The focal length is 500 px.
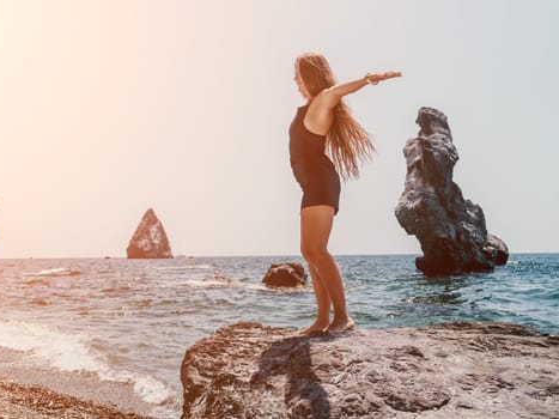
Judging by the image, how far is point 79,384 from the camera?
7942mm

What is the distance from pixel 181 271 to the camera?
66.1m

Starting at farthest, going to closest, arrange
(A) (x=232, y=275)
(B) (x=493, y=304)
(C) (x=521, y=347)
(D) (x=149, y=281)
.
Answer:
(A) (x=232, y=275)
(D) (x=149, y=281)
(B) (x=493, y=304)
(C) (x=521, y=347)

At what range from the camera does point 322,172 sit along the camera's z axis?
14.5 ft

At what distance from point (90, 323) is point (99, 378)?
6896 millimetres

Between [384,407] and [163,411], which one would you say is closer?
[384,407]

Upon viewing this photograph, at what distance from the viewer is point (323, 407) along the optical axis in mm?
3062

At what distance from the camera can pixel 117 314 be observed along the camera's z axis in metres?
17.2

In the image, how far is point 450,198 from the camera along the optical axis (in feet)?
146

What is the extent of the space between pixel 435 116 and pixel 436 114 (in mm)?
316

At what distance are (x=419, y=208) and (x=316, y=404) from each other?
42.0 m

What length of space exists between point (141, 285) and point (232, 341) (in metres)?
32.1

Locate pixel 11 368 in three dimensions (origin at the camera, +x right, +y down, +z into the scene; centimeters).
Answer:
(-478, 283, 894)

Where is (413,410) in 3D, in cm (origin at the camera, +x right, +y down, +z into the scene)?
(81, 121, 297)

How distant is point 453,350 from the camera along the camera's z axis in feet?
12.9

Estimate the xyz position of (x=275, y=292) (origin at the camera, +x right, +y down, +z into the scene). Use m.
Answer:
(-0.19, 4.57, 27.27)

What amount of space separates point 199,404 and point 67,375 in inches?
226

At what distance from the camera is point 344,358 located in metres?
3.58

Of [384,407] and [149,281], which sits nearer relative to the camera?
[384,407]

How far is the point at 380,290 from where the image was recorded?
28057mm

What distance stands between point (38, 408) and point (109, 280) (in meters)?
39.8

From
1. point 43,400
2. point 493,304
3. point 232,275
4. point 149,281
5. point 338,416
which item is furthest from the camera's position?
point 232,275

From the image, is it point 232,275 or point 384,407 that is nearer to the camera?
point 384,407
